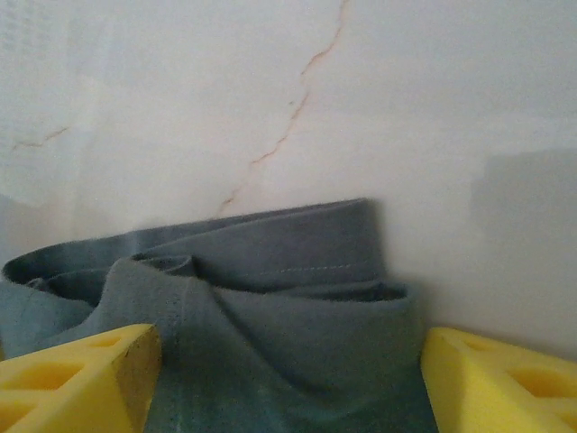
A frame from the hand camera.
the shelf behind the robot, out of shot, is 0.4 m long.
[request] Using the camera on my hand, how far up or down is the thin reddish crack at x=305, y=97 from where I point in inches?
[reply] Up by 2.2 inches.
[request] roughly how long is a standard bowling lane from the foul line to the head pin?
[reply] it's about 18 metres, or 60 feet.
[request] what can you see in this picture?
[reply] a folded grey-blue cloth, yellow gripper fingers and a pale surface with thin reddish cracks.
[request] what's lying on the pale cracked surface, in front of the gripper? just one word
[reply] cloth
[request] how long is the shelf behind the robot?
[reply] 0.4 m
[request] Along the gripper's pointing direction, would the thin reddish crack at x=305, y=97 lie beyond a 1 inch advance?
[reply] Yes.
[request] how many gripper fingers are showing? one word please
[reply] two
